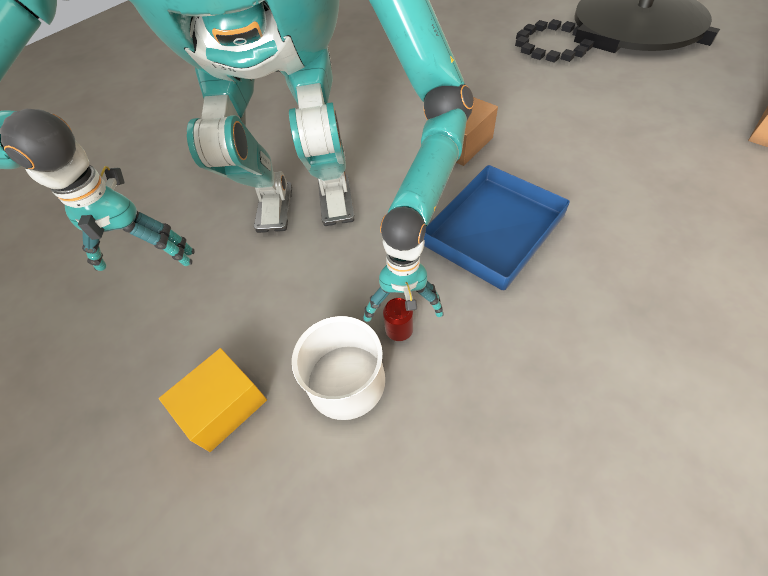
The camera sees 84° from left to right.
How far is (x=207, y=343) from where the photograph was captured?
3.558 feet

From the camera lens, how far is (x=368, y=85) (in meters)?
1.699

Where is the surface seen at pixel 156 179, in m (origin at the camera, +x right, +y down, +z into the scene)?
(-0.784, -0.374, 1.463)

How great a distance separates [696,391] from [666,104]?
3.578 ft

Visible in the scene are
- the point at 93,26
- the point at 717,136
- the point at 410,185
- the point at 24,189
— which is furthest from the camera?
the point at 93,26

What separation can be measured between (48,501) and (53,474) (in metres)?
0.055

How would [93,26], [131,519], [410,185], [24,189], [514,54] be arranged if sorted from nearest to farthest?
[410,185] → [131,519] → [24,189] → [514,54] → [93,26]

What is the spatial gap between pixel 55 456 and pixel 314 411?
1.916 feet

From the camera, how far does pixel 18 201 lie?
4.749 ft

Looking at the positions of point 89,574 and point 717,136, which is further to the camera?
point 717,136

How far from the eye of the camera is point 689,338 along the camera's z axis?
100.2 centimetres

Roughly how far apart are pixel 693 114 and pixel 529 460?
53.30 inches

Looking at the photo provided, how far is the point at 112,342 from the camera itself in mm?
1106

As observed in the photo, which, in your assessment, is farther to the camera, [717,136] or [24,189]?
[24,189]

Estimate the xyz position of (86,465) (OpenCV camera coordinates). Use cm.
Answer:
(-65.4, 39.0, 93.3)

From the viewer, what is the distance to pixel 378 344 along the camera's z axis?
89.4 cm

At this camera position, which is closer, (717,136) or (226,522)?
(226,522)

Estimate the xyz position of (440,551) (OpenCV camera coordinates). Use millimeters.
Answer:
(106, 495, 798)

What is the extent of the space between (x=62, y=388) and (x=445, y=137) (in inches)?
42.28

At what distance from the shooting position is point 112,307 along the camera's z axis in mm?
1169

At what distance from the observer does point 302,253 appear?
4.038ft

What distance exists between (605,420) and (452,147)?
0.659 metres

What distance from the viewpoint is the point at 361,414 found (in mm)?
942
